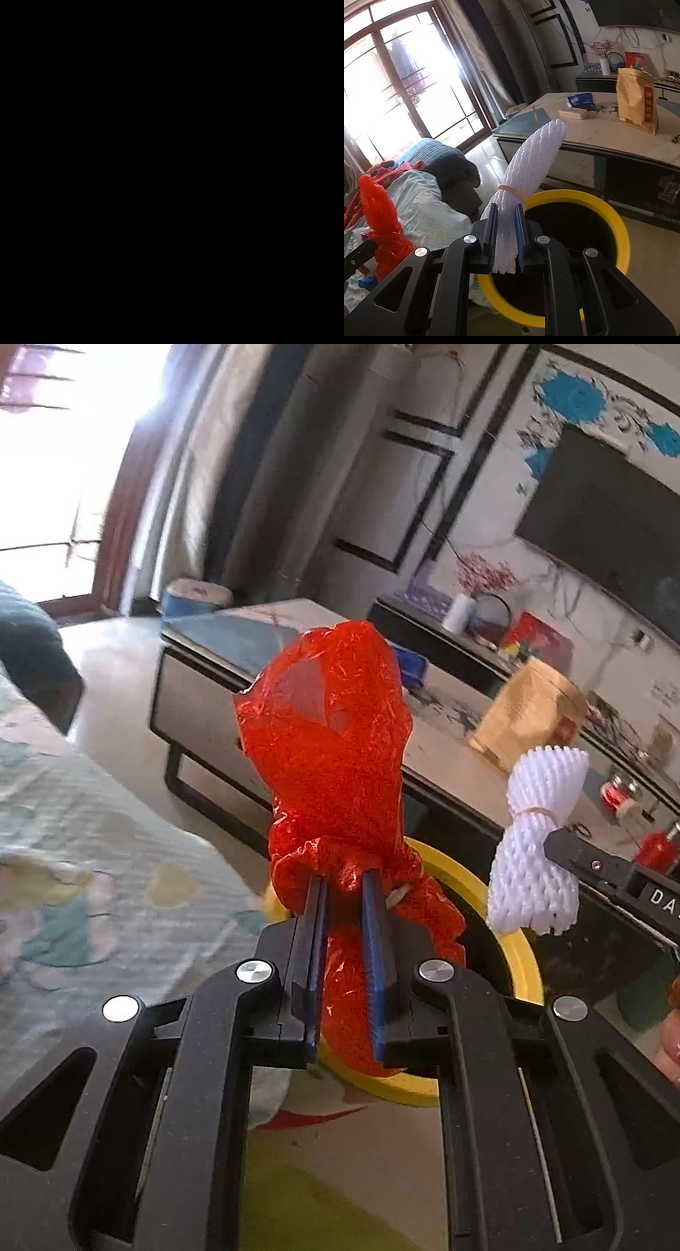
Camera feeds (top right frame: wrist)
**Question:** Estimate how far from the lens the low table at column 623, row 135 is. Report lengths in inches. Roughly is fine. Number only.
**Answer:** 20

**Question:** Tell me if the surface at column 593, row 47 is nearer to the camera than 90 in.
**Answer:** Yep.

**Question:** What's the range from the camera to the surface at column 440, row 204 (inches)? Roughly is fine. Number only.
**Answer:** 15

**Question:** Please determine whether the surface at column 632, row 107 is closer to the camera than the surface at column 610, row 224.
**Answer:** Nope.

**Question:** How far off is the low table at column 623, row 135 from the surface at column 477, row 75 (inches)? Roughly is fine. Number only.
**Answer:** 71

